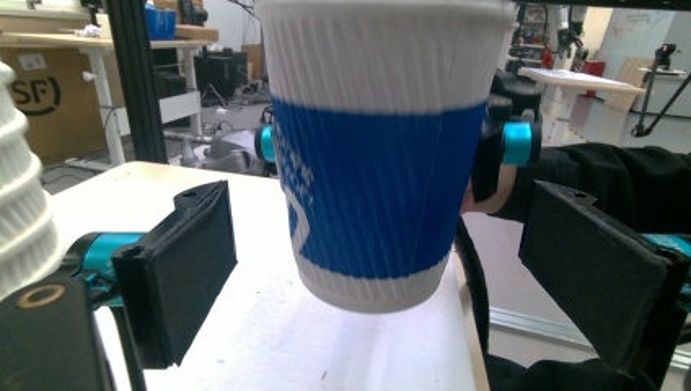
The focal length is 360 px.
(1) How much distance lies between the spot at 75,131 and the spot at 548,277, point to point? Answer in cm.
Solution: 272.2 cm
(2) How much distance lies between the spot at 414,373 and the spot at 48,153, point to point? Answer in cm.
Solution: 258.7 cm
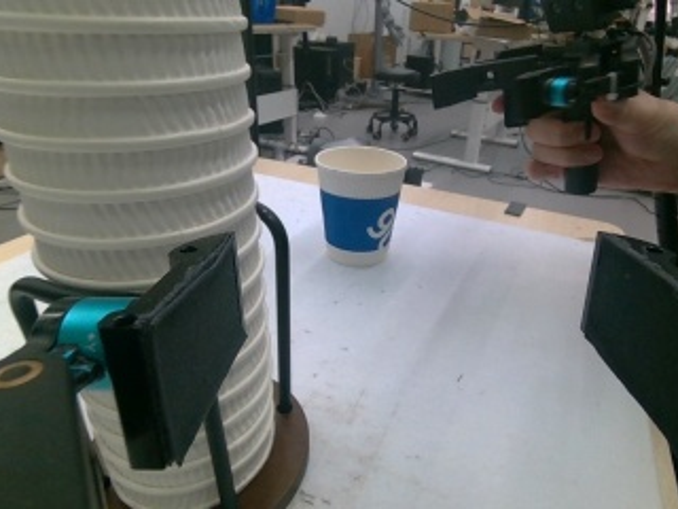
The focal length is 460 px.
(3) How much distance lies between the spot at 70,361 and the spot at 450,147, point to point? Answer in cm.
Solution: 308.8 cm
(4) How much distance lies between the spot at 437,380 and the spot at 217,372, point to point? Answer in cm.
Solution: 22.7 cm
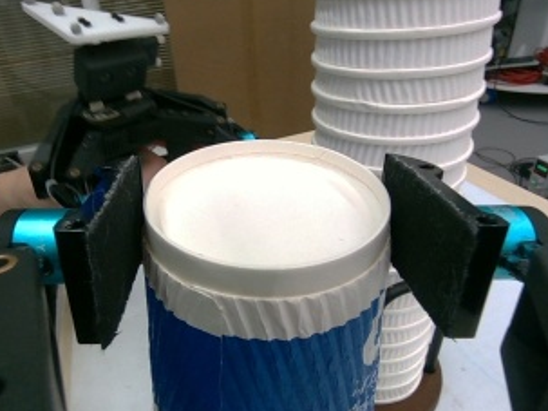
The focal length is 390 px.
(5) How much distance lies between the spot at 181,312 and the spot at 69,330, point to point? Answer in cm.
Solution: 33.2 cm
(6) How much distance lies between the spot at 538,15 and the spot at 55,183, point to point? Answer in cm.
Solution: 311.3 cm
